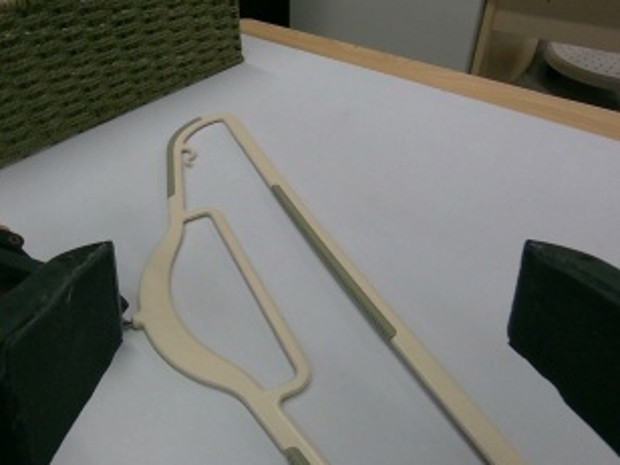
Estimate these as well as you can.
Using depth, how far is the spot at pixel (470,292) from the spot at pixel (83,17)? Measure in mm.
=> 372mm
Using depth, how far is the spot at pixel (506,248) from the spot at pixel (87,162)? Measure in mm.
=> 332mm
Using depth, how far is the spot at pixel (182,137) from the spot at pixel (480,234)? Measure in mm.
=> 255mm
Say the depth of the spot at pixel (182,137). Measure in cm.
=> 38cm
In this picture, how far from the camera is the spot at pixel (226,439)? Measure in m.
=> 0.19m
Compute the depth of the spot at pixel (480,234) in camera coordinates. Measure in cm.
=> 29cm
